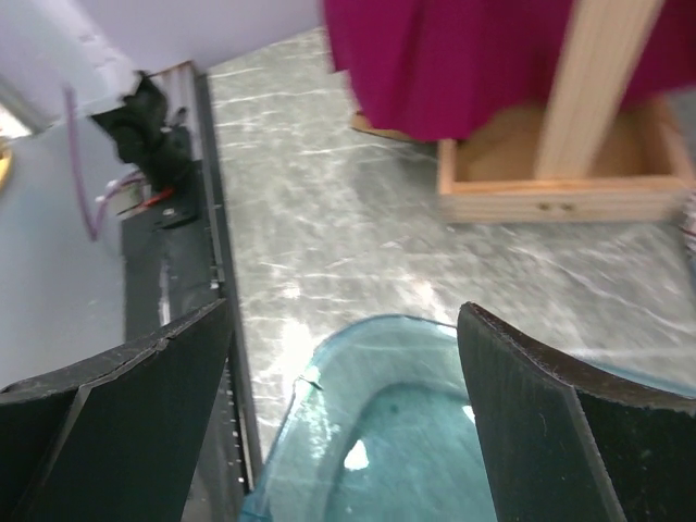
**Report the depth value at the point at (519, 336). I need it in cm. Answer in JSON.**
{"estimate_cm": 10.9}

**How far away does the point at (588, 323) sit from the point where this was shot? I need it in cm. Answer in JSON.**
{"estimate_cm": 39.7}

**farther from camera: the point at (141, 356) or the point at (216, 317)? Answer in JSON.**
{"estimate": "point at (216, 317)"}

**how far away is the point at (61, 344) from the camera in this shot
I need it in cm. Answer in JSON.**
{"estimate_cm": 50.7}

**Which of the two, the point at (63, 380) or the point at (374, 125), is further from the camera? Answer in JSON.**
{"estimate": "point at (374, 125)"}

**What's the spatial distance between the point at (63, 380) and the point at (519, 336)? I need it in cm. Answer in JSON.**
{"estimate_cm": 10.2}

